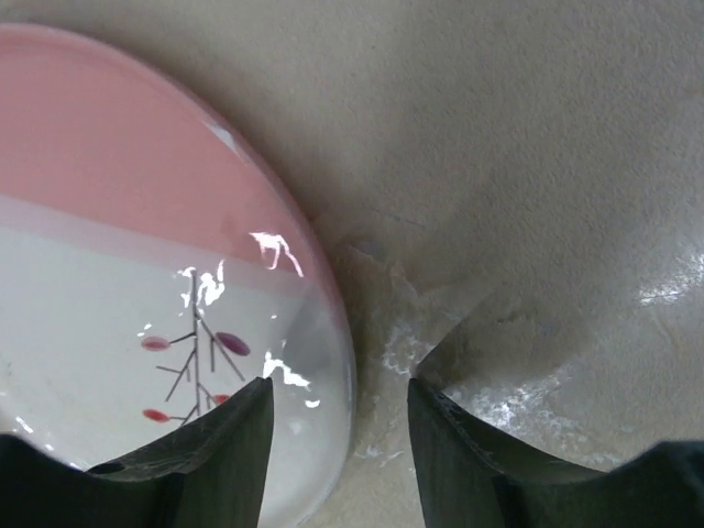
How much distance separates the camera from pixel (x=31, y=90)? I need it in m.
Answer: 0.15m
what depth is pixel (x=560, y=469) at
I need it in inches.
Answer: 3in
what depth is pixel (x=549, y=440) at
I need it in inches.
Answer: 6in
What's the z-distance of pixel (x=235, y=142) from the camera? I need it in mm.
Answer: 131mm
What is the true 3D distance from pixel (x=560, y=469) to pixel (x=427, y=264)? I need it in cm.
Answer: 7cm
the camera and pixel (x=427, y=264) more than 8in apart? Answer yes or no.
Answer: no
